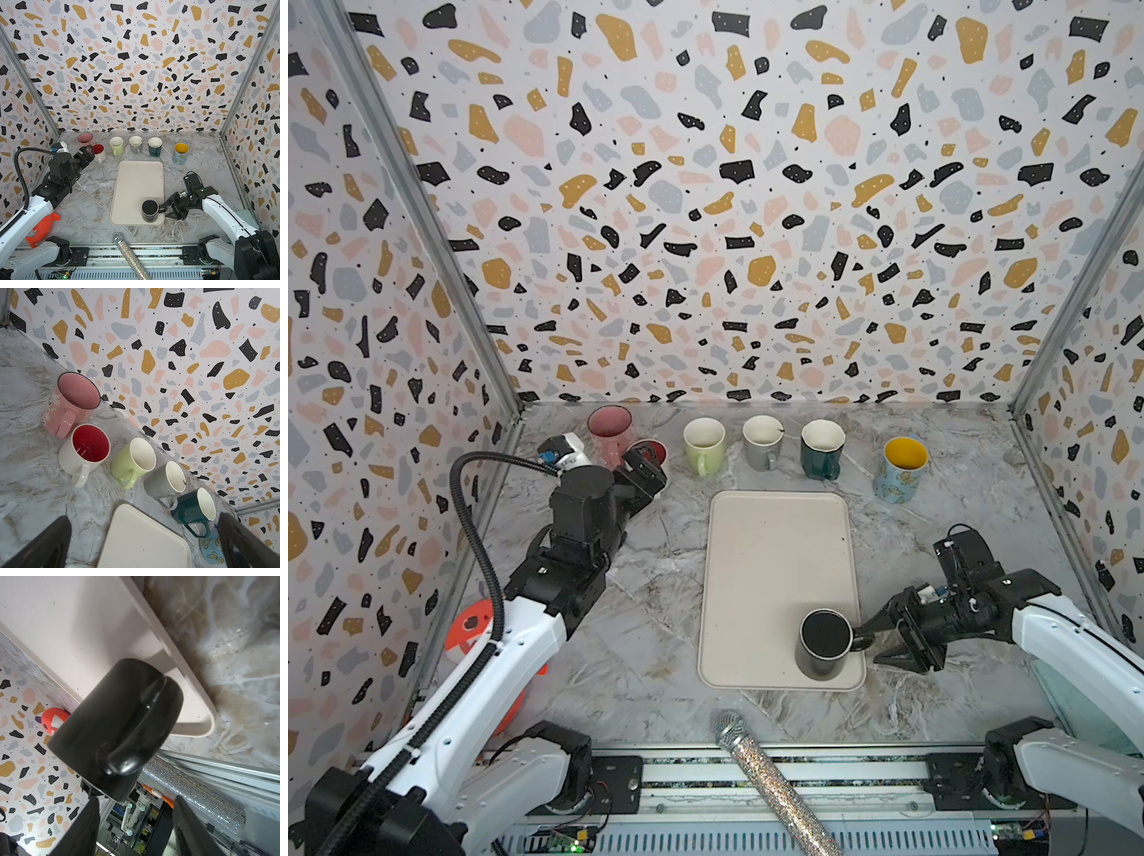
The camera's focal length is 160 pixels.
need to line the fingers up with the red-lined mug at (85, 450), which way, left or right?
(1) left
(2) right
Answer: 1
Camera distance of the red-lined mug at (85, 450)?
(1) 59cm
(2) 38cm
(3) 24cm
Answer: 2
